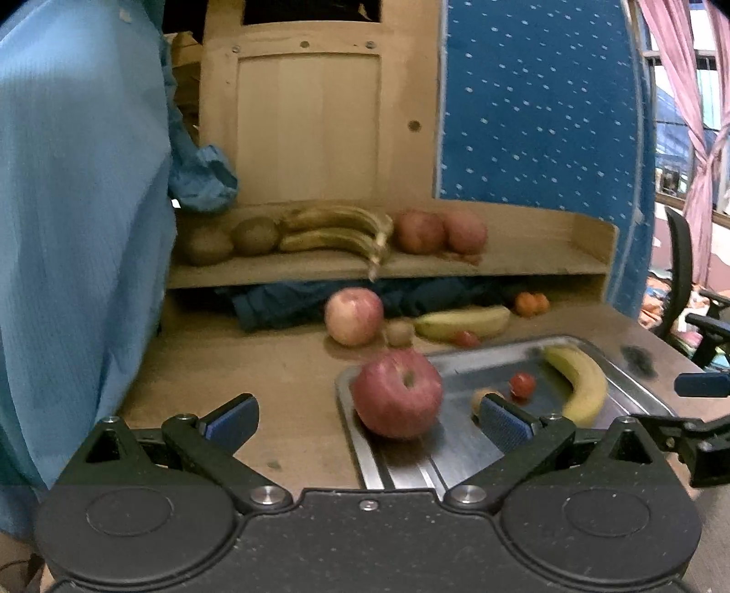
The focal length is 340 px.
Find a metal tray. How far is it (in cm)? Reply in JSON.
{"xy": [455, 449], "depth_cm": 23.2}
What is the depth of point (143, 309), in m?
0.275
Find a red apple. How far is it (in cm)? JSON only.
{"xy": [396, 390], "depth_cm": 22.5}
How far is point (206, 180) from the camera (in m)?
0.371
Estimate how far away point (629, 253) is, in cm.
53.4
